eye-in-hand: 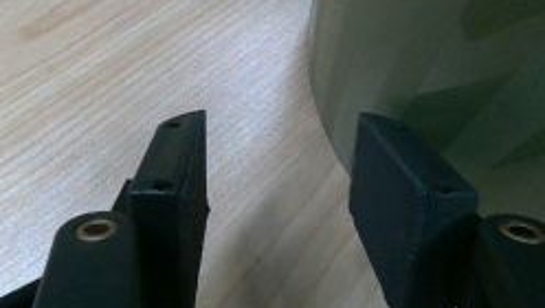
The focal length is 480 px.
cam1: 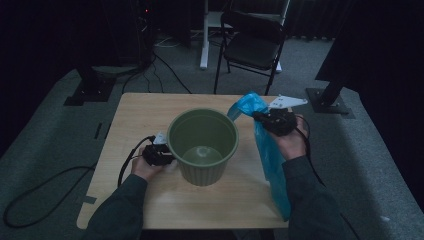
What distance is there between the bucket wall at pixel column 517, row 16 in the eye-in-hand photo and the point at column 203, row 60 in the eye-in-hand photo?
roughly 9.6 cm
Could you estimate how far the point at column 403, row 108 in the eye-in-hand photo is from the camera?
roughly 9.6 cm
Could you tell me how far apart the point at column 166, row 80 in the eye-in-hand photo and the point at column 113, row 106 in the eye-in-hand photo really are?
roughly 1.8 cm
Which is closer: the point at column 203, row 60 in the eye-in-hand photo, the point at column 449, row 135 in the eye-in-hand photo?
the point at column 449, row 135 in the eye-in-hand photo
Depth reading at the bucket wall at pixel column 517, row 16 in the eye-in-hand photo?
roughly 8.1 cm
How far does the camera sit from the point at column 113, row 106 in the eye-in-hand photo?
roughly 14.3 cm
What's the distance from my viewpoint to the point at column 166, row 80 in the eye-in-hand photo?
roughly 14.9 cm
